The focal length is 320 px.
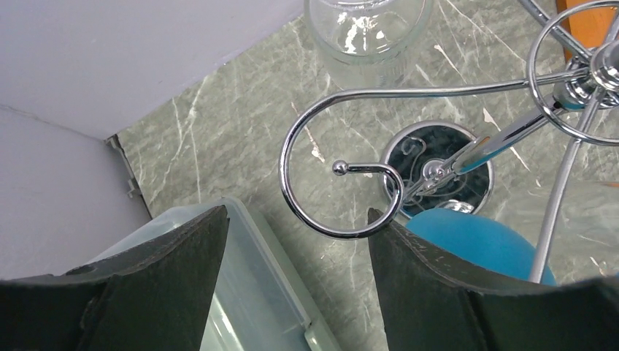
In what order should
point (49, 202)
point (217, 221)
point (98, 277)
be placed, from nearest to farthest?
point (98, 277), point (217, 221), point (49, 202)

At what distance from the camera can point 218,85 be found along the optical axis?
19.84 inches

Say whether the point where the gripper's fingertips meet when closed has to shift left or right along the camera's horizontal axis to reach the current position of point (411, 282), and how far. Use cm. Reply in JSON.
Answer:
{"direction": "right", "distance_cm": 3.5}

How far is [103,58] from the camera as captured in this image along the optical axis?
1.325ft

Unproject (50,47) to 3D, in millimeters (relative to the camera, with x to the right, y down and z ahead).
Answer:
(-297, -149, 358)

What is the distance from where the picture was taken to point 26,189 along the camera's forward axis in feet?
1.22

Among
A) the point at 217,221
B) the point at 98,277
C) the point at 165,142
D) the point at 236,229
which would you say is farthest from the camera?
the point at 165,142

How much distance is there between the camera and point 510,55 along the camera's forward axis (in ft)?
1.41

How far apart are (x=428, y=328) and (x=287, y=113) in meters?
0.43

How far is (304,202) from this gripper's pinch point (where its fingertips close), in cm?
30.8

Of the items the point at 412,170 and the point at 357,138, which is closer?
the point at 412,170

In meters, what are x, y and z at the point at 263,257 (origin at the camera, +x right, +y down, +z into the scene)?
(-0.049, 0.086, 0.340)

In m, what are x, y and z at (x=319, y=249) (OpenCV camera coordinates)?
(0.015, 0.101, 0.445)

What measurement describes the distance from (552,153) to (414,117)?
0.18 meters

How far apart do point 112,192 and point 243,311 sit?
354 millimetres

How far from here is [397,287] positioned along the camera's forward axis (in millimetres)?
100

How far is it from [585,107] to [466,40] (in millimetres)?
380

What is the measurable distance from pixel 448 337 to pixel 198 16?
0.46 m

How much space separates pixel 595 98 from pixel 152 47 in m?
0.47

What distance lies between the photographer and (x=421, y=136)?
423 mm

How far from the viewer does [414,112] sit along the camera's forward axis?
0.44m

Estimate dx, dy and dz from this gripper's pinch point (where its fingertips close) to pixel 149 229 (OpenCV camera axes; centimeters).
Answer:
(-12.9, 2.7, 11.6)

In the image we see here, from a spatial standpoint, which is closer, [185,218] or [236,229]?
[185,218]

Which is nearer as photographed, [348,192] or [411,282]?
[411,282]

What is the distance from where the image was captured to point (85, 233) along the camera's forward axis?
16.29 inches

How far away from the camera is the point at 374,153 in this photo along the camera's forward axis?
0.45 m

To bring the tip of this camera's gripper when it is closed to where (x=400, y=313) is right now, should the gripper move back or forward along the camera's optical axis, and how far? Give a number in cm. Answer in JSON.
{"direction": "back", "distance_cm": 5.3}
